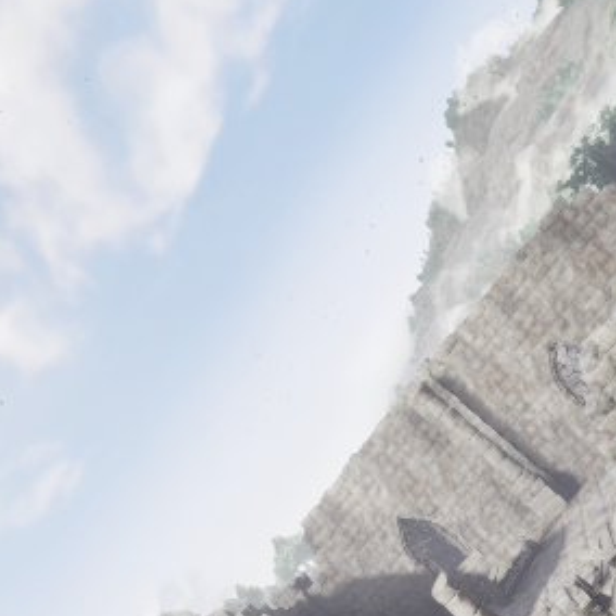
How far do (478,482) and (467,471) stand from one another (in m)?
0.55

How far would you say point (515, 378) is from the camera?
23.5m

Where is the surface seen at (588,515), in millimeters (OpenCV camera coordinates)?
(8462, 6218, 19420)

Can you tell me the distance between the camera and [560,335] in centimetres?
2295

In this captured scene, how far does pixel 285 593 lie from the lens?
26114 millimetres

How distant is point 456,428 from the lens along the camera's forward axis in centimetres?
2357

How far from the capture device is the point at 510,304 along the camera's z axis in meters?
23.5

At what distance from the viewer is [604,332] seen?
44.5ft

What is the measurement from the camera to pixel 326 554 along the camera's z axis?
25764 mm

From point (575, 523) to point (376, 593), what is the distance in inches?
350

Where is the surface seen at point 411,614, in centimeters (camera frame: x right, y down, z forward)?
(397, 1181, 2463)

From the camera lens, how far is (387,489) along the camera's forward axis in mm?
24874

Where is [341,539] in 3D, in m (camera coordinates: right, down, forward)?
(1.32, 8.98, 25.52)

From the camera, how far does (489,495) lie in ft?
77.9
